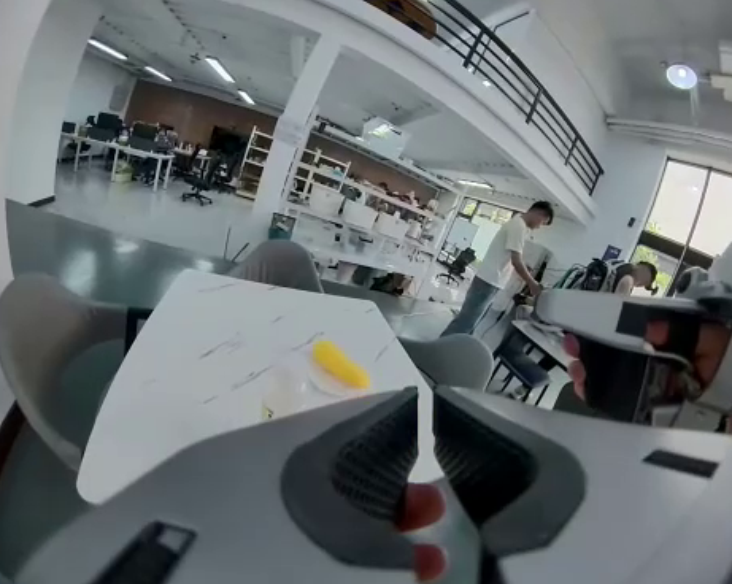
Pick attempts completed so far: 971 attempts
how much deeper in the frame is point (524, 96) than the corn cob located at (334, 364)
[m] Just the number.

1.59

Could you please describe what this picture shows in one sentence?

A dark two-jawed gripper faces a white marble-patterned table holding a yellow elongated object, in a bright open workspace with desks, shelves and people in the background.

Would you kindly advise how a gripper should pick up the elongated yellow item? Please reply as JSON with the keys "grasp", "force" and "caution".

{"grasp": "close the jaws across its narrow middle", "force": "gentle to moderate", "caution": "avoid knocking the clear item beside it"}

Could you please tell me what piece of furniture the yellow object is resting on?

A white marble-patterned table

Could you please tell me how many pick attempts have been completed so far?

971 attempts

